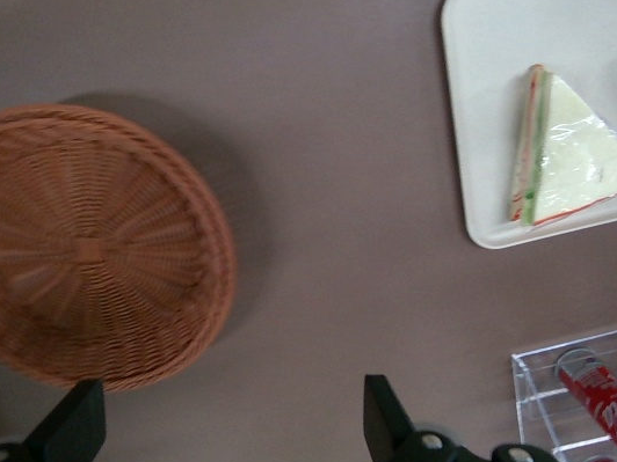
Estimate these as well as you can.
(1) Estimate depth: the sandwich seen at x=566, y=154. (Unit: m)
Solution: roughly 0.46 m
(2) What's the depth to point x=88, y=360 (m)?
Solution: roughly 0.48 m
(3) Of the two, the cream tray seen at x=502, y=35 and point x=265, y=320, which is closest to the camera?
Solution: the cream tray seen at x=502, y=35
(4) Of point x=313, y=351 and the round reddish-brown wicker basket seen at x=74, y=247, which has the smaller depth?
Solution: the round reddish-brown wicker basket seen at x=74, y=247
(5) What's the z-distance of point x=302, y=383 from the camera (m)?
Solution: roughly 0.54 m
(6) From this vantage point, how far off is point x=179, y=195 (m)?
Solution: roughly 0.43 m
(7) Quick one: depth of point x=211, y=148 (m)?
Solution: roughly 0.44 m
